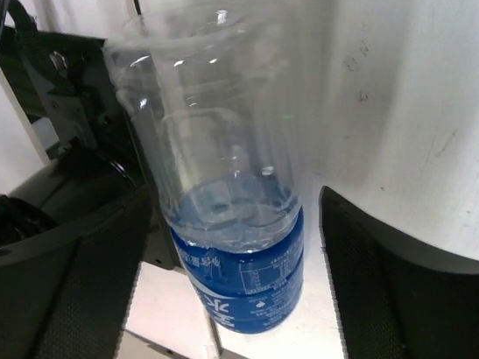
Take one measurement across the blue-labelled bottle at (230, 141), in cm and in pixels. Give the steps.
Physical span ~ 16.1 cm
Opposite edges: (188, 7), (285, 317)
Apparent span = sqrt((285 - 188)**2 + (317 - 7)**2) = 325 px
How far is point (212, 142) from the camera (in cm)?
16.0
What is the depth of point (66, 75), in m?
0.21
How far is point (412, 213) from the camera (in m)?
0.17
